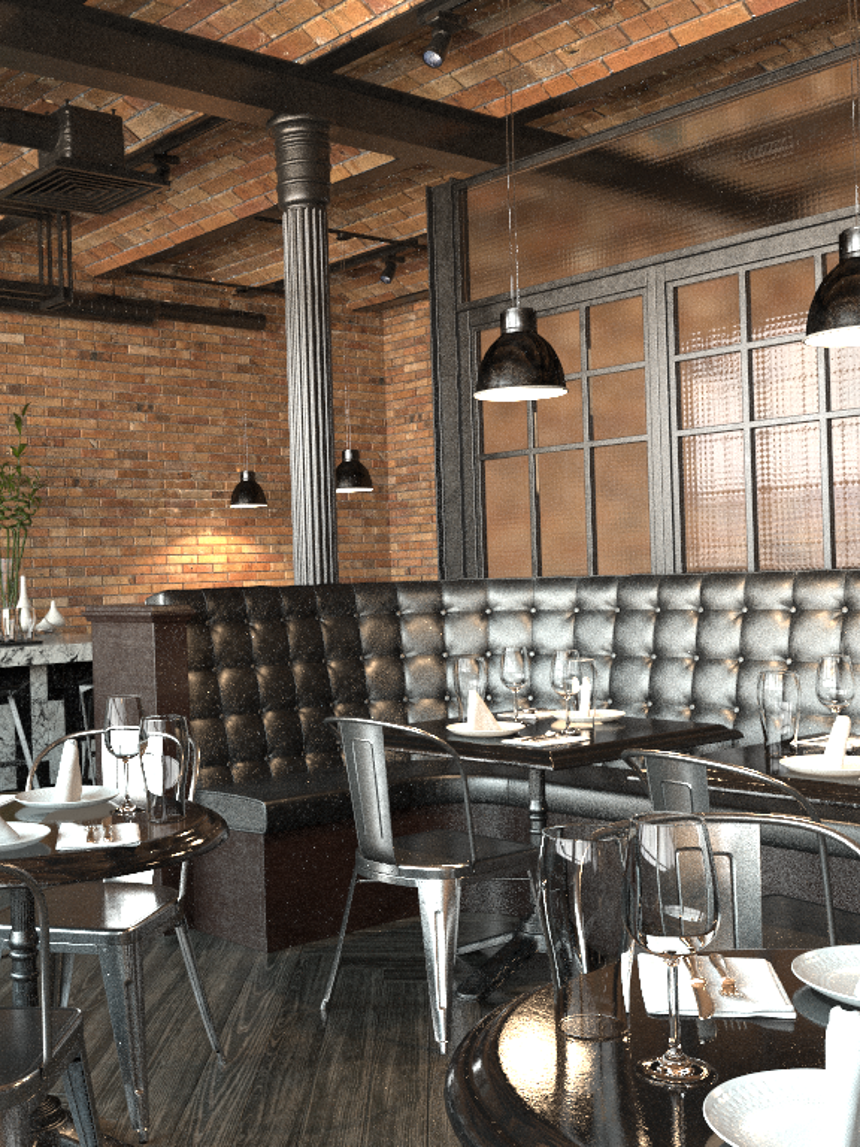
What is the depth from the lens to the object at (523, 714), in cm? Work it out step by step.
Edge pixels: (495, 714), (559, 714)
Actual size parallel to the image plane ≈ 21.2 cm
Size in pixels = 559 - 495 = 64 px
Focal length ≈ 1320 px
Depth = focal length × actual size / size in pixels = 1320 × 21.2 / 64 = 437.2 cm
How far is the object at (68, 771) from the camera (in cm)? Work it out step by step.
Edge pixels: (16, 795), (122, 795)
Actual size parallel to the image plane ≈ 23.5 cm
Size in pixels = 122 - 16 = 106 px
Depth = focal length × actual size / size in pixels = 1320 × 23.5 / 106 = 292.6 cm
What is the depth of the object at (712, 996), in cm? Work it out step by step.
Edge pixels: (639, 987), (785, 990)
Actual size parallel to the image plane ≈ 16.6 cm
Size in pixels = √((785 - 639)² + (990 - 987)²) = 146 px
Depth = focal length × actual size / size in pixels = 1320 × 16.6 / 146 = 150.1 cm
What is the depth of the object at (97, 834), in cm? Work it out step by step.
Edge pixels: (57, 836), (139, 831)
Actual size parallel to the image plane ≈ 15.9 cm
Size in pixels = √((139 - 57)² + (836 - 831)²) = 82 px
Depth = focal length × actual size / size in pixels = 1320 × 15.9 / 82 = 256.0 cm
